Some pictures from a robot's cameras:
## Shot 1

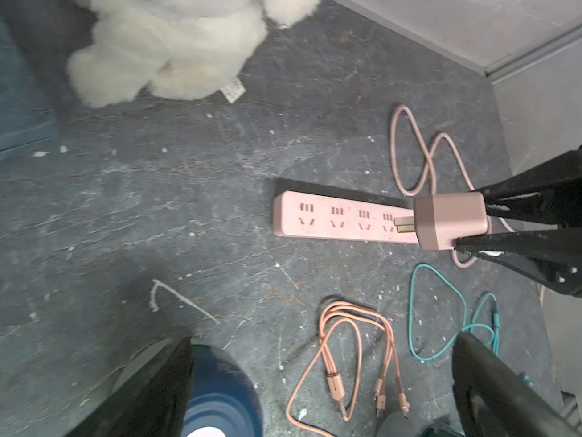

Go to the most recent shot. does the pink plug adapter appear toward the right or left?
right
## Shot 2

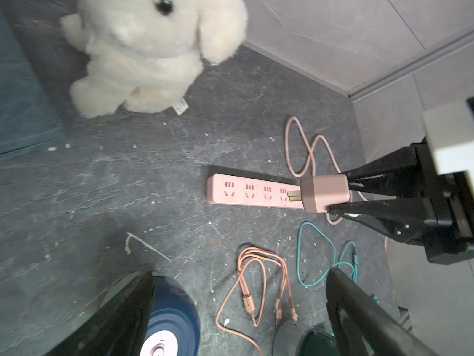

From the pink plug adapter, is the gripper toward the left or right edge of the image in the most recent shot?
left
